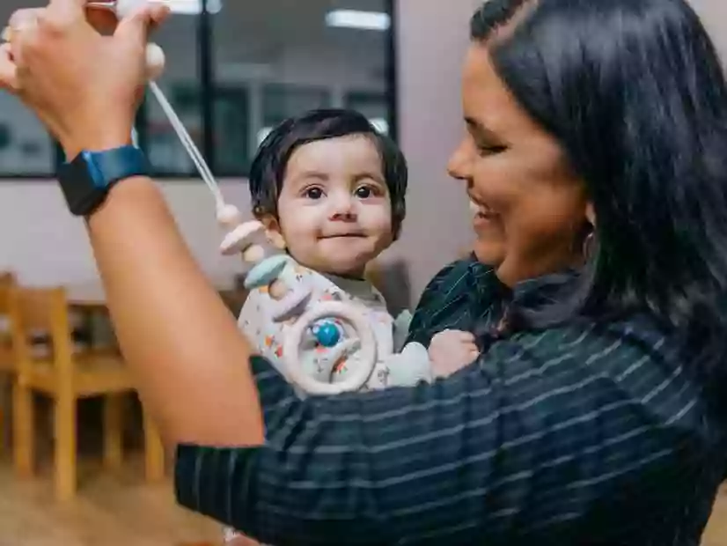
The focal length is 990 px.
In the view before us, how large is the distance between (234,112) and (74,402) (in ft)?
6.43

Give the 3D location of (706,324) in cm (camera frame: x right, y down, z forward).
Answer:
(25, 4, 72)

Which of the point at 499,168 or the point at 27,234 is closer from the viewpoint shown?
the point at 499,168

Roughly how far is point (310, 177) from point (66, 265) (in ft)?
10.7

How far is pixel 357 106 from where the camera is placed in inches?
208

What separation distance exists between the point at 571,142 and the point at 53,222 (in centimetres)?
399

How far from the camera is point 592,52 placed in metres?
0.72

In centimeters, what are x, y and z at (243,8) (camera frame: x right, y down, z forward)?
(-61, -133, 499)

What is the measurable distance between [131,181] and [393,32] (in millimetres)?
4816

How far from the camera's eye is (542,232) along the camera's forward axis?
77 cm

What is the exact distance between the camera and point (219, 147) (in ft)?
16.0

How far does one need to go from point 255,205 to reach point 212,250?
3237 mm

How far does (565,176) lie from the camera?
2.43 feet

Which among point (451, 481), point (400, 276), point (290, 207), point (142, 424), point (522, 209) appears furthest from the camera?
point (400, 276)

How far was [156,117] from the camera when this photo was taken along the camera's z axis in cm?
405

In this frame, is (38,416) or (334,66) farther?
(334,66)

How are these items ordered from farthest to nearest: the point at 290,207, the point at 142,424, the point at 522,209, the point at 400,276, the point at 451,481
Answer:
the point at 400,276 → the point at 142,424 → the point at 290,207 → the point at 522,209 → the point at 451,481

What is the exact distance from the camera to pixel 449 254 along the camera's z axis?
5.37 meters

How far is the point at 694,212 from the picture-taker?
729mm

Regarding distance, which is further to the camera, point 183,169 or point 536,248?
point 183,169

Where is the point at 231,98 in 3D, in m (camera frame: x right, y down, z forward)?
(-0.66, -0.87, 4.94)

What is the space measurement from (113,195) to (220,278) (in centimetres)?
394

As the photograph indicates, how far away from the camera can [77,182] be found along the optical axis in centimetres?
66
